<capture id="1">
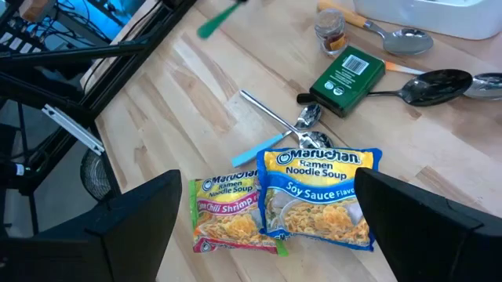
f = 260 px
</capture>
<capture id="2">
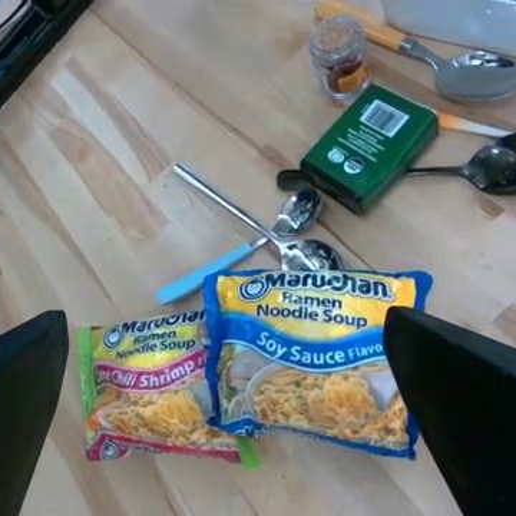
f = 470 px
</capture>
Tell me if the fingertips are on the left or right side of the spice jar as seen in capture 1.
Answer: left
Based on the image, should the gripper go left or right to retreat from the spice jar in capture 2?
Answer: left
